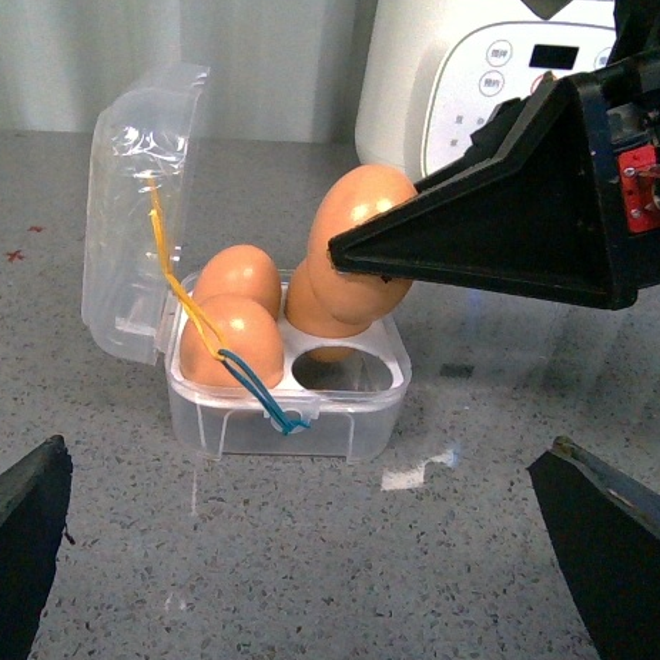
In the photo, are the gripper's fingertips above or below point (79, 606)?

above

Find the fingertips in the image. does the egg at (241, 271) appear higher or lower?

higher

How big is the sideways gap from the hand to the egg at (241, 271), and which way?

left: 1.3 cm

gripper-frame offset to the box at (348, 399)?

right: 2.8 cm, then down: 6.0 cm, then forward: 9.9 cm

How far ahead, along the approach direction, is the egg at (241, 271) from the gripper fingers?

15.6 cm

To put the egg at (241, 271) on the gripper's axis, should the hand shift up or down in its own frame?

down

